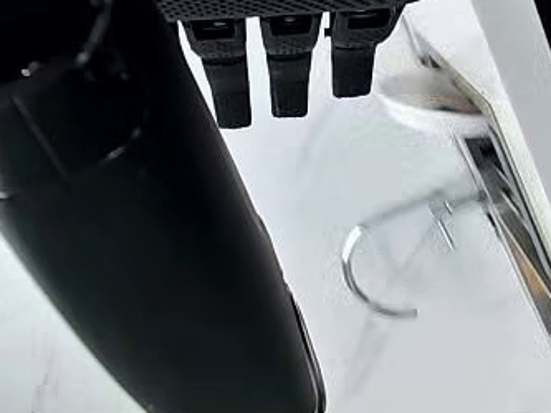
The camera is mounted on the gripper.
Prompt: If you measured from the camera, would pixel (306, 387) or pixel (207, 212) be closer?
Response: pixel (207, 212)

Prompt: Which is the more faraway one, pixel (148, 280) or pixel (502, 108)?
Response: pixel (502, 108)

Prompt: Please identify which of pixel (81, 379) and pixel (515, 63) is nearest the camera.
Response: pixel (515, 63)

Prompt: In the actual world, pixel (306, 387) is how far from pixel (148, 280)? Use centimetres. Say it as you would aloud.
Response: four centimetres

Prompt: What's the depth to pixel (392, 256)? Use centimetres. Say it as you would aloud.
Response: one hundred nineteen centimetres

